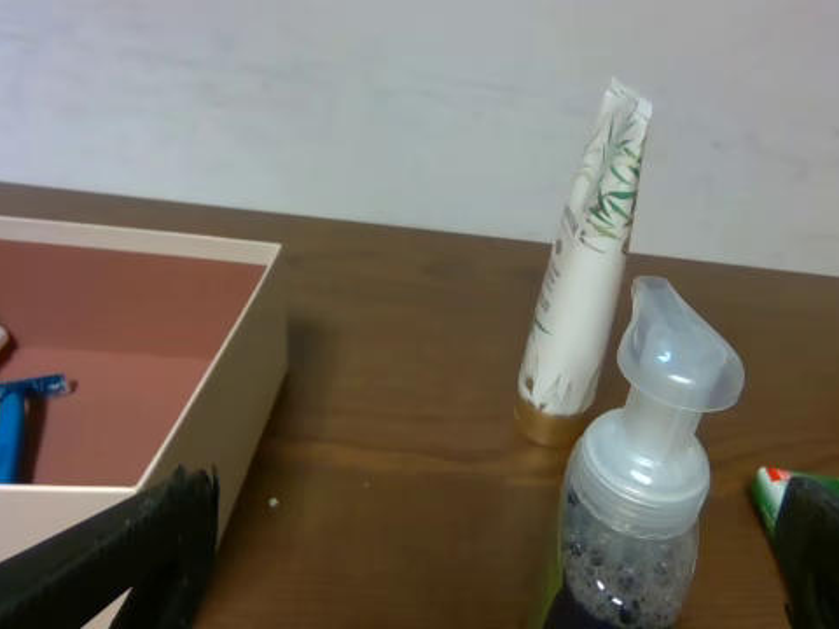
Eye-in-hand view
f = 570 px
Input: The pump bottle is fixed. To meet it, should the white tube go farther from the camera or closer to the camera? Reply with one of those two words.
Output: closer
Input: left or right: the white tube position relative to gripper in the image?
Output: right
Input: Taking the white tube as the starting point, is the pump bottle up or down in the frame?
Output: down
Input: camera fixed. does the pump bottle move left or right to get centred horizontally?
Output: left
